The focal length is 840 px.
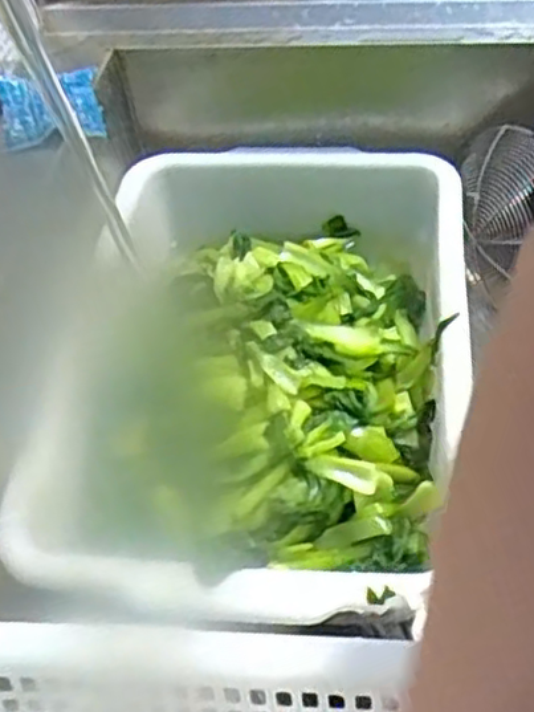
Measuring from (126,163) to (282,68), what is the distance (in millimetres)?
176

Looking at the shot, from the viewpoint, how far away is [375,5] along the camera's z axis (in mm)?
760

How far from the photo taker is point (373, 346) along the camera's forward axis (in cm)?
66.1

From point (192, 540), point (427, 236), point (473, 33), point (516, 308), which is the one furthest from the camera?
point (427, 236)

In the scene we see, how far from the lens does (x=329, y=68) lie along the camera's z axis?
768mm

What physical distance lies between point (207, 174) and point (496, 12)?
0.307m

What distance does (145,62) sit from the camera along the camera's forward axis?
79.3 centimetres

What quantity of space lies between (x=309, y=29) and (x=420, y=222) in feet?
0.669

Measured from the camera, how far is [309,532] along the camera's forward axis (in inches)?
22.57

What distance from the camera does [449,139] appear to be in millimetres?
808

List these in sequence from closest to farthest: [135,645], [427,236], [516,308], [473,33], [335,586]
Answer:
[516,308] < [135,645] < [335,586] < [473,33] < [427,236]

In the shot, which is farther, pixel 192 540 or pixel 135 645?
pixel 192 540

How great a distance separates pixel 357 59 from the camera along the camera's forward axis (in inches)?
29.61

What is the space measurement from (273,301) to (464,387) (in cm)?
16.9

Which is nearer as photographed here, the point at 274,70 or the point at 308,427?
the point at 308,427

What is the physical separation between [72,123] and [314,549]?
0.323 meters

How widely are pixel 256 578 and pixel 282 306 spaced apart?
0.239 metres

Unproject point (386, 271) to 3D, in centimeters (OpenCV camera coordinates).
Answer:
(11.6, -8.2, 80.3)

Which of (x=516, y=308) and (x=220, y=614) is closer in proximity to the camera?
(x=516, y=308)

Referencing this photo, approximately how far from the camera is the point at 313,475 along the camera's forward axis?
58.5 centimetres

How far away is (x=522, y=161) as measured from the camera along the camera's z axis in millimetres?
715

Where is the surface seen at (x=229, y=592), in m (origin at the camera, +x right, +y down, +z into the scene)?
(-0.021, 0.139, 0.512)

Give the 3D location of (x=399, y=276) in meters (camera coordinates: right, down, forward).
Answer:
(0.128, -0.077, 0.798)
